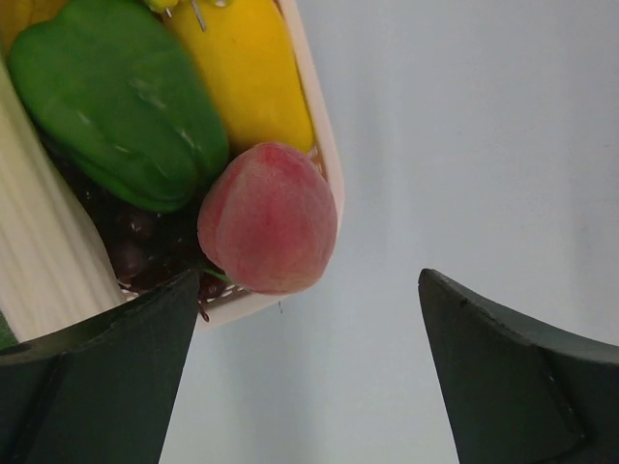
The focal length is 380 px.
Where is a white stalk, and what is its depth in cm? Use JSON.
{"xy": [39, 251], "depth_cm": 15.7}
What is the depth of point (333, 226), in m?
0.195
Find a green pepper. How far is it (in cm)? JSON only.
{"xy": [117, 98], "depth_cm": 16.0}
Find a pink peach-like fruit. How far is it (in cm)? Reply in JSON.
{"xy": [267, 218], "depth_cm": 16.9}
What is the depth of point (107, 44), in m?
0.158
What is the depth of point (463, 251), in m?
0.309
